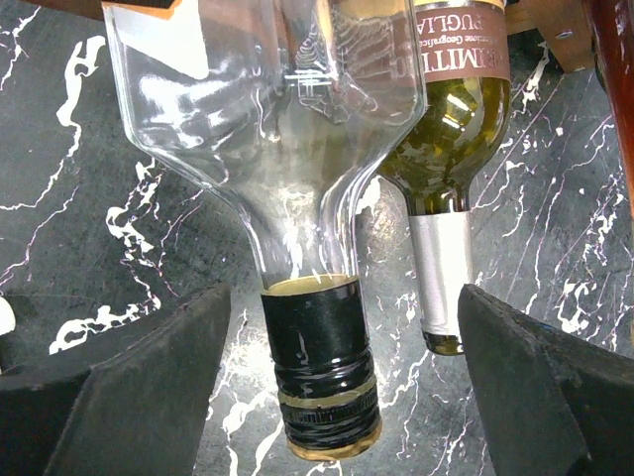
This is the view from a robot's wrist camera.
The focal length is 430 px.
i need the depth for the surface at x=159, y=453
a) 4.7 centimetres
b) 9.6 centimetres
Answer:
b
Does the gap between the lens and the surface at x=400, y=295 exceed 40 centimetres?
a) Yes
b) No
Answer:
b
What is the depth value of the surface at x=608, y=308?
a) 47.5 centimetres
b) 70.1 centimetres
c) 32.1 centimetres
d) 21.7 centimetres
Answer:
c
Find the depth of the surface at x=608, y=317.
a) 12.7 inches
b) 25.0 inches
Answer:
a
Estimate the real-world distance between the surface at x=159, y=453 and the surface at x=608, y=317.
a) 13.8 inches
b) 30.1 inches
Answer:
a
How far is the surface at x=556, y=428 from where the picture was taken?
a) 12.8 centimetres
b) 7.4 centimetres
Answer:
b
